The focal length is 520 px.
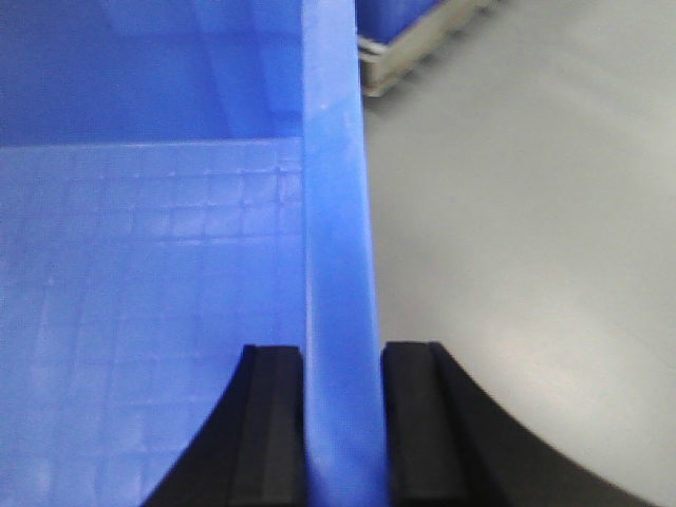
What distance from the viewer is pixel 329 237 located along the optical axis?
0.467ft

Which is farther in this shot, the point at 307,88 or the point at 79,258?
the point at 79,258

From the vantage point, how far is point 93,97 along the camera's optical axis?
29.0cm

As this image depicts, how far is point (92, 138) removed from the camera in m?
0.317

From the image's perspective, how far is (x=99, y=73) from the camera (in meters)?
0.271

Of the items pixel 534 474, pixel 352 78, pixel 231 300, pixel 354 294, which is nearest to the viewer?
pixel 534 474

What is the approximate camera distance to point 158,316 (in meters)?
0.279

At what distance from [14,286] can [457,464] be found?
11.27 inches

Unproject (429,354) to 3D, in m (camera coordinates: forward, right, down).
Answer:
(0.108, 0.019, 0.025)

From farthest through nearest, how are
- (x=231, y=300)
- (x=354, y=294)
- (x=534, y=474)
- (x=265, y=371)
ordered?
(x=231, y=300) > (x=354, y=294) > (x=265, y=371) > (x=534, y=474)

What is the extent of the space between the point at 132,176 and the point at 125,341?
10.0cm

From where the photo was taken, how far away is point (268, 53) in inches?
10.02

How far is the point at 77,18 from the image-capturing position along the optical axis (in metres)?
0.241

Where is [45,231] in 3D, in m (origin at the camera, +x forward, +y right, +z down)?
(0.303, -0.168, -0.002)

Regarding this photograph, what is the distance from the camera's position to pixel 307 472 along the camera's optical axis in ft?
0.309

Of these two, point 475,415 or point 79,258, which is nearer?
point 475,415

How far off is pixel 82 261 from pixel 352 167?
20.6 centimetres

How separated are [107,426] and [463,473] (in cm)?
22.5

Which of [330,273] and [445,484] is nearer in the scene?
[445,484]

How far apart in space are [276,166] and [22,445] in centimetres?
19.4

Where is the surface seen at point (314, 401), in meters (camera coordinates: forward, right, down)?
(0.102, -0.005, 0.032)

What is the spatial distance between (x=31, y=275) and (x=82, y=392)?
0.253ft

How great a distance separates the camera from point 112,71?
0.884 ft
